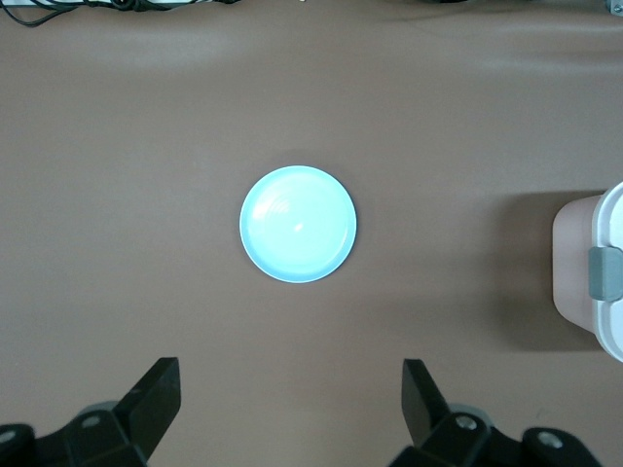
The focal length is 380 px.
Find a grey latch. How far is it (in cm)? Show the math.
Pixel: (604, 260)
Edges: (605, 247), (605, 301)
Apparent size = 301 - 247 = 54 px
Real size: about 6.4 cm
Depth = focal length * real size / apparent size = 380 * 6.4 / 54 = 45.0 cm
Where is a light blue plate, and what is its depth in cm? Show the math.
Pixel: (297, 214)
Edges: (239, 224), (355, 224)
Apparent size = 355 - 239 = 116 px
Real size: about 18.5 cm
Depth = focal length * real size / apparent size = 380 * 18.5 / 116 = 60.6 cm
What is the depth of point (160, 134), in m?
0.622
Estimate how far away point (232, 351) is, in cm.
62.7
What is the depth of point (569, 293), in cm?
54.4
